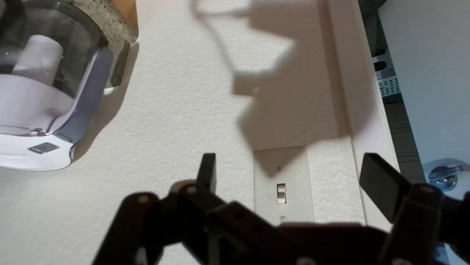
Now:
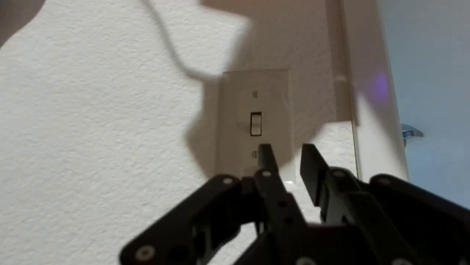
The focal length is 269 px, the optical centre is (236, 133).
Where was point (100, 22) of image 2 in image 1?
[160, 117]
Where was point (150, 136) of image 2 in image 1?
hidden
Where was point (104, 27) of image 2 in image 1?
[163, 120]
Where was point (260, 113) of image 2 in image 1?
[284, 184]
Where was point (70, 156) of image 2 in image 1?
hidden
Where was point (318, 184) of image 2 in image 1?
on the gripper
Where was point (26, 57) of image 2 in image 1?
[111, 147]
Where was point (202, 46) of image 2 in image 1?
[236, 130]
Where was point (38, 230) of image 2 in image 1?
out of view
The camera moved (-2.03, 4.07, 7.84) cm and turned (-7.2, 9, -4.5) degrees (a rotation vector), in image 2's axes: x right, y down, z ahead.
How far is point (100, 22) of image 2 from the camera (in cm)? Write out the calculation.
Match in image 1: (160, 117)
Lens distortion: small
Without the rotation = (160, 117) rotated by (7.2, -9, 4.5) degrees = (113, 72)
Disparity in y = 72 - 22 = 50 px
Pixels from centre = 72 - 133 = -61 px
Depth = (focal length * move down - pixels from centre * move ahead) / disparity = (269 * 4.07 - (-61) * 7.84) / 50 = (1094.83 - (-478.24)) / 50 = 1573.07 / 50 = 31.5 cm
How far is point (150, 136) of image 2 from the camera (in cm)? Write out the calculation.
Match in image 1: hidden, so can't triangulate
Depth ~ 26.5 cm
